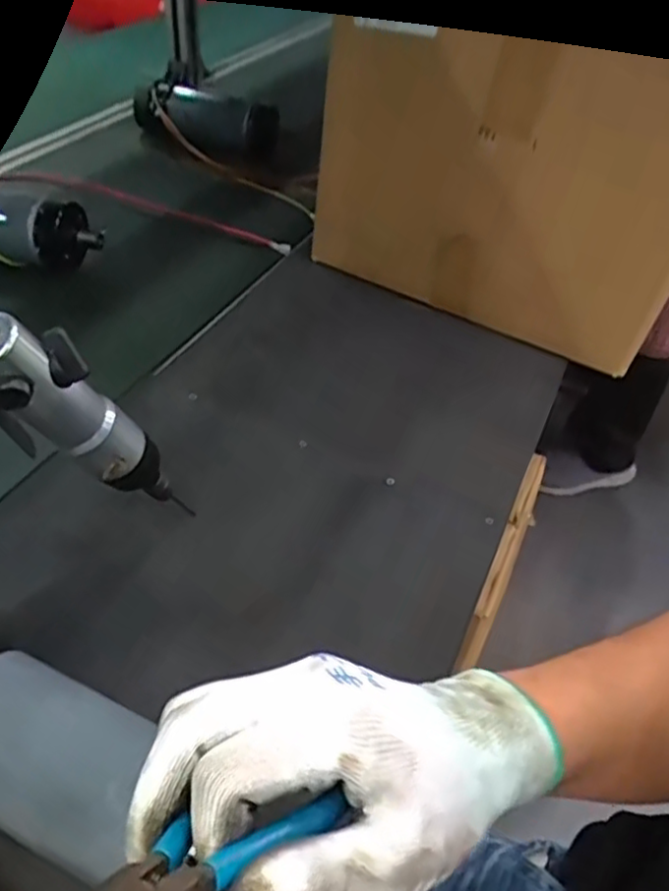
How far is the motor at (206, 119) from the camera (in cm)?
103.0
